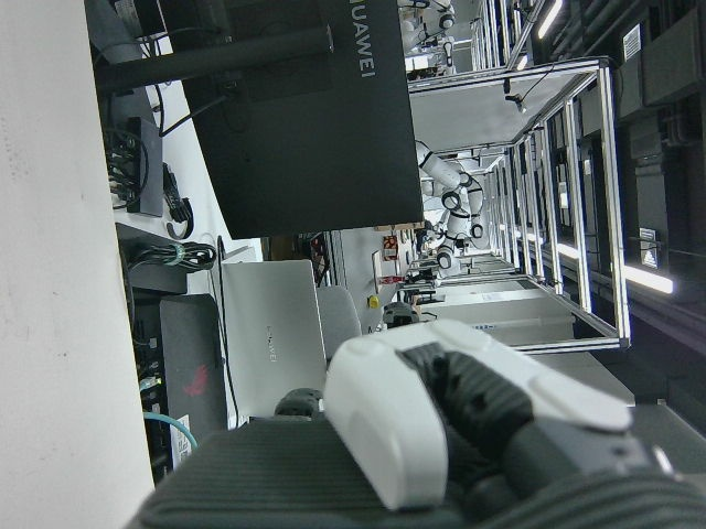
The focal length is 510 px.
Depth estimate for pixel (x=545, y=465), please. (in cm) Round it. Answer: 7 cm.
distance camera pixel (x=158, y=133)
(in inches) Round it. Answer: 31 in.
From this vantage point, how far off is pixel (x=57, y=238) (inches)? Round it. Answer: 20 in.
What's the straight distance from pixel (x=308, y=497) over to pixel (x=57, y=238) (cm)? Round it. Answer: 52 cm.
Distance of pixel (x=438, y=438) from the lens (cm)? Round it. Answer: 8 cm.
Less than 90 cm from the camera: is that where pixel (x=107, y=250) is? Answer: Yes.
